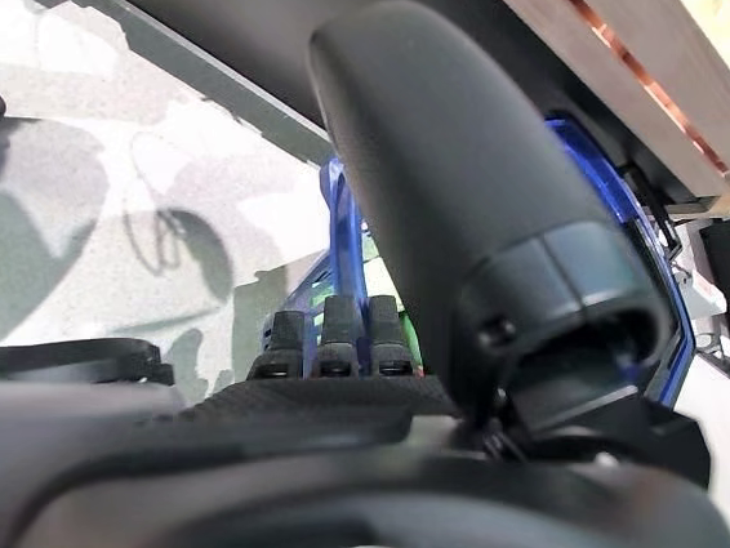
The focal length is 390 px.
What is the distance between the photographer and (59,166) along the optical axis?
1.489ft

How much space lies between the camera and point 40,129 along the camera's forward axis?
0.45m

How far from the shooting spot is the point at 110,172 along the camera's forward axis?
1.574 ft

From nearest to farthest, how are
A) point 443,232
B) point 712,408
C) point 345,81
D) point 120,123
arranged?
point 443,232
point 345,81
point 120,123
point 712,408

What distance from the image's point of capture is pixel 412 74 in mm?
73

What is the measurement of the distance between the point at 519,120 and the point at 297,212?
0.55m

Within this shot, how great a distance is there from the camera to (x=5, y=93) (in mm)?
446

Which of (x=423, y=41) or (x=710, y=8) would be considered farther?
(x=710, y=8)

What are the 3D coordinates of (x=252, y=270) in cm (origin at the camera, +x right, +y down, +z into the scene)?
(-15.3, -0.6, 53.5)

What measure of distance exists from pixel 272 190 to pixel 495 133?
1.829 feet

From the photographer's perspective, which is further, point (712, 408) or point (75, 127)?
point (712, 408)

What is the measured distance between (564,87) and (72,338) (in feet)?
2.00

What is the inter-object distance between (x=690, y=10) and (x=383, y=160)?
428mm

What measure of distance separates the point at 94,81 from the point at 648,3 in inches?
24.24

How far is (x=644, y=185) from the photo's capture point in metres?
0.53

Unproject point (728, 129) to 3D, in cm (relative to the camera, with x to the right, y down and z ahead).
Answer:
(39.3, -15.7, 40.9)

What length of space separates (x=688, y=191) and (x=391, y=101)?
0.63 m

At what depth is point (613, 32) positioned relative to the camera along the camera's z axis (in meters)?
0.37

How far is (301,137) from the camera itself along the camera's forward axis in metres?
0.64

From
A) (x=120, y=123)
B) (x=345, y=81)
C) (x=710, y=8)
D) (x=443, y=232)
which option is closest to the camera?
(x=443, y=232)

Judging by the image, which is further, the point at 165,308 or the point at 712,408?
the point at 712,408

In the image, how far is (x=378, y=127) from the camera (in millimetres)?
74

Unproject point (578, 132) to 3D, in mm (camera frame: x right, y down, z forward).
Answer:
(263, -176, 474)
